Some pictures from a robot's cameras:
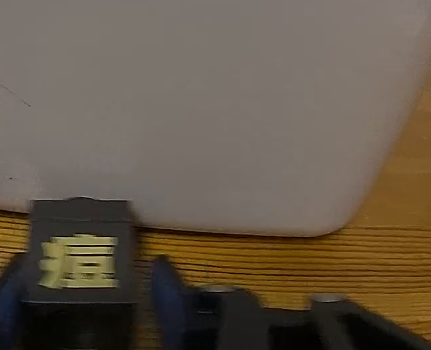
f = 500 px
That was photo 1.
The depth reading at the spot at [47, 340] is 12.2 cm.
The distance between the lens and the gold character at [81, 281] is 12.0 cm.
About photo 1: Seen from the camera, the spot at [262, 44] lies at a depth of 12.7 cm.
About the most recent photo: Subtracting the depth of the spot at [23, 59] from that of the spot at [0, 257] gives 4.2 cm.
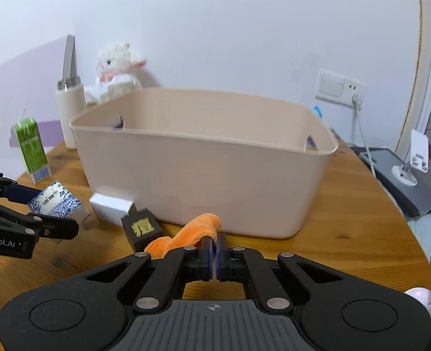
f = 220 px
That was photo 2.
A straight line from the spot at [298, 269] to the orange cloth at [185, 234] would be 7.6 cm long.
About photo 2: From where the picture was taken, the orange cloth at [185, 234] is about 13.2 cm away.
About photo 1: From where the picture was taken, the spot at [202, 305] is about 10.2 cm away.
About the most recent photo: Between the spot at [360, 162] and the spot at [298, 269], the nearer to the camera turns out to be the spot at [298, 269].
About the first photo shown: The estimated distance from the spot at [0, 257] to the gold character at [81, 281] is 6.5 cm.
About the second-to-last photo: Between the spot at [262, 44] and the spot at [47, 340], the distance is 9.6 cm.
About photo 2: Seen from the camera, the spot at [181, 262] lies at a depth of 8.6 cm.
